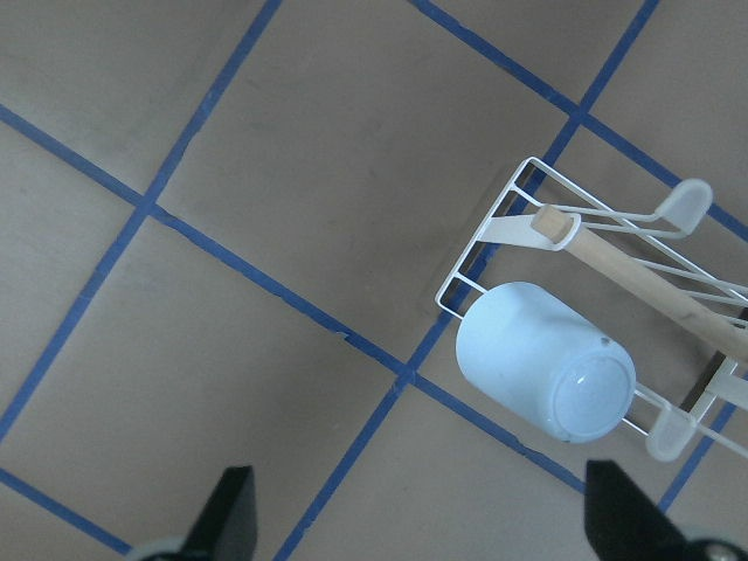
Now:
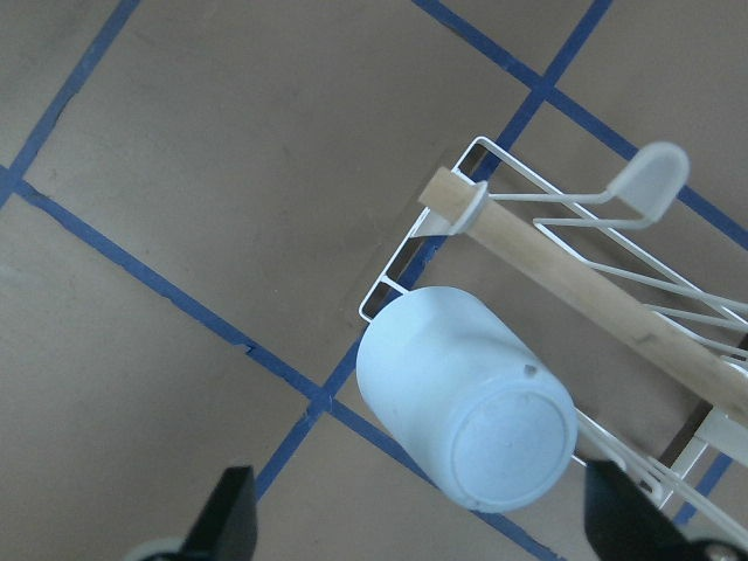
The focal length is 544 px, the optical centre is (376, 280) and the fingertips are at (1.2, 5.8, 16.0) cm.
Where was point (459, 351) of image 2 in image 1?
[551, 330]
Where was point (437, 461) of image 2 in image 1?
[542, 407]
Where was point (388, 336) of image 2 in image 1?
[486, 321]
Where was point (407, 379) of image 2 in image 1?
[510, 352]
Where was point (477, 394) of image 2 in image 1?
[570, 359]
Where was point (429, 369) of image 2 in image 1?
[529, 344]
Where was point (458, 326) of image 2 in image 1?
[545, 312]
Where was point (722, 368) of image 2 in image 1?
[741, 337]
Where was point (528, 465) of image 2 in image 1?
[604, 408]
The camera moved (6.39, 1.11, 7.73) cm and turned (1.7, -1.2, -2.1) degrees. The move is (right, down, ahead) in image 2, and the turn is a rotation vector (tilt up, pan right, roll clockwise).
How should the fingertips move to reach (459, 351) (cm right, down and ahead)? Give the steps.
Same point in image 1: (551, 330)
Lens distortion: small
Corrected for the turn = (551, 330) rotated by (-1.7, 1.2, 2.1) degrees = (562, 353)
Disparity in x = 562 - 459 = 103 px
Pixels from centre = 562 - 376 = 186 px
Depth = (focal length * move right - pixels from centre * move ahead) / disparity = (544 * 6.39 - 186 * 7.73) / 103 = (3476.16 - 1437.78) / 103 = 2038.38 / 103 = 19.8 cm
Right of the camera = (x - centre x) * depth / focal length = (459 - 376) * 19.8 / 544 = 3.0 cm
Down from the camera = (y - centre y) * depth / focal length = (351 - 280) * 19.8 / 544 = 2.6 cm
Offset = (right, down, depth) - fingertips = (3.0, 2.6, 19.8) - (1.2, 5.8, 16.0) = (1.8, -3.2, 3.8) cm
Would the fingertips close on that exact spot? no
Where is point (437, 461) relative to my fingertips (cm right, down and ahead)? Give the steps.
Same point in image 1: (542, 407)
Lens distortion: small
Corrected for the turn = (542, 407) rotated by (-1.7, 1.2, 2.1) degrees = (551, 431)
Disparity in x = 551 - 437 = 114 px
Pixels from centre = 551 - 376 = 175 px
Depth = (focal length * move right - pixels from centre * move ahead) / disparity = (544 * 6.39 - 175 * 7.73) / 114 = (3476.16 - 1352.75) / 114 = 2123.41 / 114 = 18.6 cm
Right of the camera = (x - centre x) * depth / focal length = (437 - 376) * 18.6 / 544 = 2.1 cm
Down from the camera = (y - centre y) * depth / focal length = (461 - 280) * 18.6 / 544 = 6.2 cm
Offset = (right, down, depth) - fingertips = (2.1, 6.2, 18.6) - (1.2, 5.8, 16.0) = (0.9, 0.4, 2.6) cm
Would the fingertips close on that exact spot? no
